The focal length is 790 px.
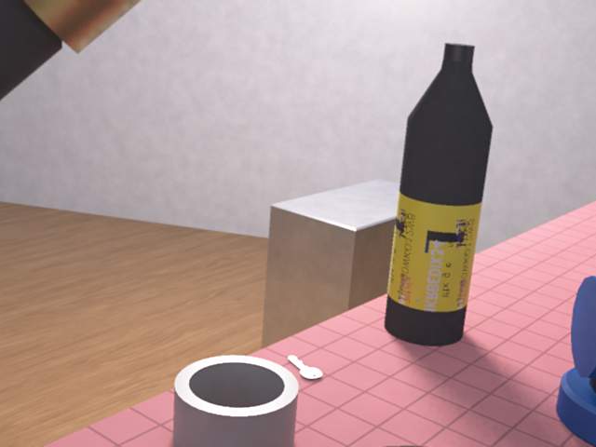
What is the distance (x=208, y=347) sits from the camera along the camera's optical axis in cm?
243.9

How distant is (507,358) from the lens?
0.817 metres

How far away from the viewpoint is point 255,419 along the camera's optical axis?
583 mm

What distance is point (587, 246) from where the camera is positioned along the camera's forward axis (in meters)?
1.230

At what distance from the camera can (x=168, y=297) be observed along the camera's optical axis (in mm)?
2801

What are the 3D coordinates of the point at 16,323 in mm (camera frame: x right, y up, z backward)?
(-889, -316, -2509)

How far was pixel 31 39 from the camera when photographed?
27.1cm

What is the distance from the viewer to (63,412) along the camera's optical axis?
6.651 ft

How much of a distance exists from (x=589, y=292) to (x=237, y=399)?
317mm

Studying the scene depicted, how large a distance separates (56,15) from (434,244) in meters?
0.585

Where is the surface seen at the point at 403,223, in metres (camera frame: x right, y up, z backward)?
(0.110, 0.000, -0.817)

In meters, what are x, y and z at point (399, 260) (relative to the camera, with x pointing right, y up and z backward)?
(0.107, -0.039, -0.829)

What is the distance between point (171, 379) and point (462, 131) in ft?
5.383

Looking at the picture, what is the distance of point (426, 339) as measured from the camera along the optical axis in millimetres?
829

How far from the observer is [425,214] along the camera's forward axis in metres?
0.795
